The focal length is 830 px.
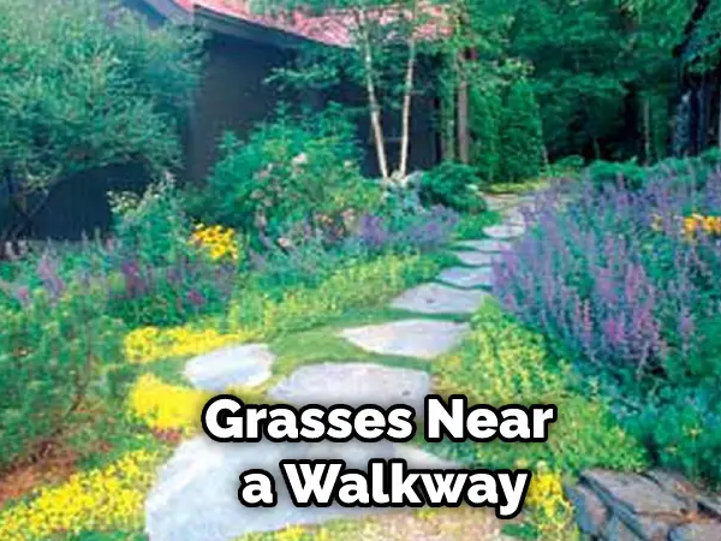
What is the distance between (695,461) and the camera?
2.39 m

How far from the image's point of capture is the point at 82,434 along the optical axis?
3.07 meters

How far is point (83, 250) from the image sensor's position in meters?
6.23

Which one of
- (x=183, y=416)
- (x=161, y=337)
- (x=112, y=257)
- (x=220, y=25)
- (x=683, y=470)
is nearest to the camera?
(x=683, y=470)

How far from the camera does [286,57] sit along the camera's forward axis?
9.08 meters

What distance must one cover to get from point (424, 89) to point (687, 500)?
742 cm

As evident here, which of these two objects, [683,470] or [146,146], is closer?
[683,470]

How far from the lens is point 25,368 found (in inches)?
115

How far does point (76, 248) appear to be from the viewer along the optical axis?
7709 mm

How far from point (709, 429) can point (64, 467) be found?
2283 mm

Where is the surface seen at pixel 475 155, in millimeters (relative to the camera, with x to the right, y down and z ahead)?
(1501, -1499, 10764)

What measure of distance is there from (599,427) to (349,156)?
487cm

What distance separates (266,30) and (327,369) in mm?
5573

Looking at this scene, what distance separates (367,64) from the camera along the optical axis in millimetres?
8158

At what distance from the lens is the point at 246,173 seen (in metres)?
6.48

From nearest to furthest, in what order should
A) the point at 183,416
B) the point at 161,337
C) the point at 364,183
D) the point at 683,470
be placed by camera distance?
the point at 683,470, the point at 183,416, the point at 161,337, the point at 364,183

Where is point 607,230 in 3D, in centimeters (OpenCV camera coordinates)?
(123, -20, 409)

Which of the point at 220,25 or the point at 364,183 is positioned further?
the point at 220,25

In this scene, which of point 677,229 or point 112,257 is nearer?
point 677,229

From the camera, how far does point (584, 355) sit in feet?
10.3

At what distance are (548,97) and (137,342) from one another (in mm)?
10230

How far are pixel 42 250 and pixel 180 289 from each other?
3539mm

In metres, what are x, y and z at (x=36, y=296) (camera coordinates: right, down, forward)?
(-1.24, 0.10, 3.20)
